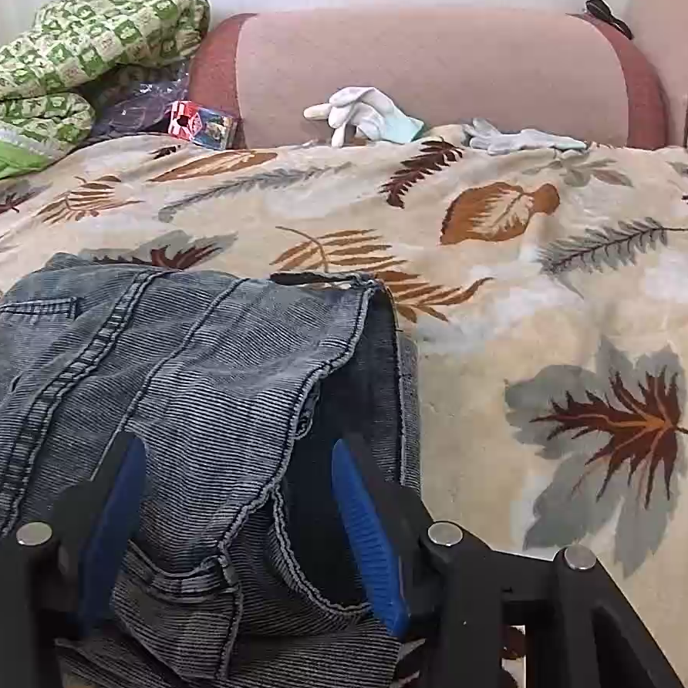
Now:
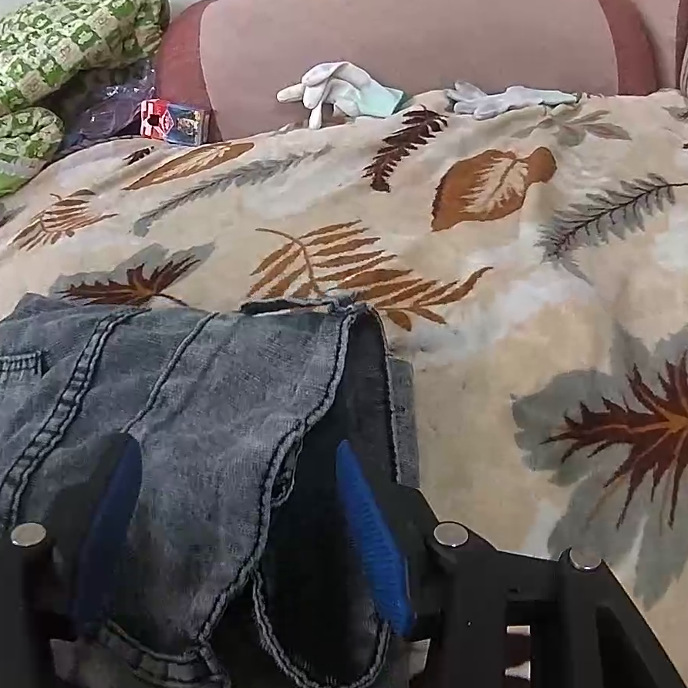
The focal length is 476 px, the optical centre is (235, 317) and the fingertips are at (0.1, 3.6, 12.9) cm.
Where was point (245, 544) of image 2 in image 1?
[268, 465]
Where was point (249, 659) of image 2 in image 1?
[264, 574]
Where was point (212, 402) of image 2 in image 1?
[242, 347]
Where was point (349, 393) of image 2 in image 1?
[362, 358]
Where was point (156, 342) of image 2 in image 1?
[192, 295]
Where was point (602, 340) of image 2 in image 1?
[589, 345]
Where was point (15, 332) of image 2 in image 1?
[49, 280]
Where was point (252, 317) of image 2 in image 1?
[280, 286]
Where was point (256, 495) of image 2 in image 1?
[283, 420]
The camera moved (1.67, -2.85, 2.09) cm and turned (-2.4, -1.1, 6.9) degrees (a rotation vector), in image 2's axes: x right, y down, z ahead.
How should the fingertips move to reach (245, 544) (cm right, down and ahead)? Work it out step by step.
In image 1: (268, 465)
Lens distortion: too large to triangulate
Estimated depth ~ 13.3 cm
Right of the camera ~ 0.3 cm
Down from the camera ~ 6.9 cm
From the fingertips = (right, down, depth) - fingertips = (0.3, 6.9, 13.3) - (0.1, 3.6, 12.9) = (0.2, 3.3, 0.4) cm
Would closing now pinch that exact spot? no
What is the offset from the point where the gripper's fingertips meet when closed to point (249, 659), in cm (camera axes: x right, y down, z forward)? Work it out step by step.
In image 1: (264, 574)
Lens distortion: too large to triangulate
Estimated depth ~ 11.9 cm
Right of the camera ~ 0.4 cm
Down from the camera ~ 10.6 cm
From the fingertips = (right, down, depth) - fingertips = (0.4, 10.6, 11.9) - (0.1, 3.6, 12.9) = (0.3, 7.0, -1.0) cm
Would closing now pinch that exact spot? no
